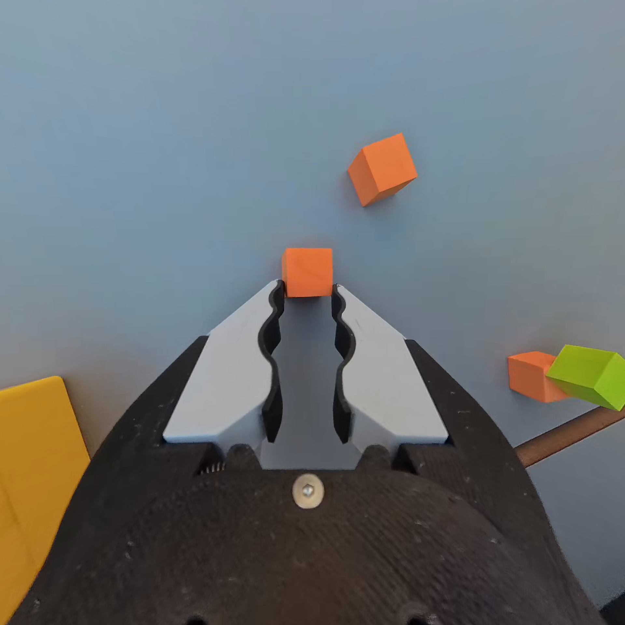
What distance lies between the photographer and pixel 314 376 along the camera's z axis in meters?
0.17

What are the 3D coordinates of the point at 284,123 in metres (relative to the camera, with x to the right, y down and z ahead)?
(-0.017, -0.113, 0.157)

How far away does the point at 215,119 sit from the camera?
15.0 cm

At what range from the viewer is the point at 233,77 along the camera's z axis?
0.493 ft

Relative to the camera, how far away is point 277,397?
0.07 m

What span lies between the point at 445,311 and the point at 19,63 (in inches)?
10.87

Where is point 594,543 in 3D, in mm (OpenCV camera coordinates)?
(239, 195, 222)

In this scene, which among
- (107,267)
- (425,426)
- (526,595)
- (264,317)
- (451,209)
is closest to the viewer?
(526,595)

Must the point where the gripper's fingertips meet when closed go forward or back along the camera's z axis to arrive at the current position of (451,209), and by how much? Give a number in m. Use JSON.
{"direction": "forward", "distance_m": 0.029}

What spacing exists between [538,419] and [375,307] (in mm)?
163

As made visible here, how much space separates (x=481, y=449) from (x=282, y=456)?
13.7 cm

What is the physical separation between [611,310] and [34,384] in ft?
1.26

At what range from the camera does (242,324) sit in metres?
0.10

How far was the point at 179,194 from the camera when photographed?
0.15 m

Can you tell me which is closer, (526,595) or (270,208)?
(526,595)

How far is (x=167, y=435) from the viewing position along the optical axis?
6.4 centimetres

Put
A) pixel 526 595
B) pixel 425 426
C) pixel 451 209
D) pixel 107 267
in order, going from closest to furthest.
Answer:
1. pixel 526 595
2. pixel 425 426
3. pixel 107 267
4. pixel 451 209

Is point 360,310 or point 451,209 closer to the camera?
point 360,310

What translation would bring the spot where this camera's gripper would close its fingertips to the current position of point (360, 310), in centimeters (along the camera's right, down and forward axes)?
(2.0, 1.4, -4.2)

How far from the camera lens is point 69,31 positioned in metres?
0.13

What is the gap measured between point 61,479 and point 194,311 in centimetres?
9.6

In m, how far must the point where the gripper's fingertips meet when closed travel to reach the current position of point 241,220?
0.06

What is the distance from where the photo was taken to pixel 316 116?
0.16 m

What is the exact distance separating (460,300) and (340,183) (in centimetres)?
11.7

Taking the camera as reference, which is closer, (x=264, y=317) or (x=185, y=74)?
(x=264, y=317)

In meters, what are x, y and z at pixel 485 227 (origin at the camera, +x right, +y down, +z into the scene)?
(0.124, -0.061, 0.188)

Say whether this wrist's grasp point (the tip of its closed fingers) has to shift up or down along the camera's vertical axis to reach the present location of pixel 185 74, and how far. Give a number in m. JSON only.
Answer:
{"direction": "up", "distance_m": 0.118}
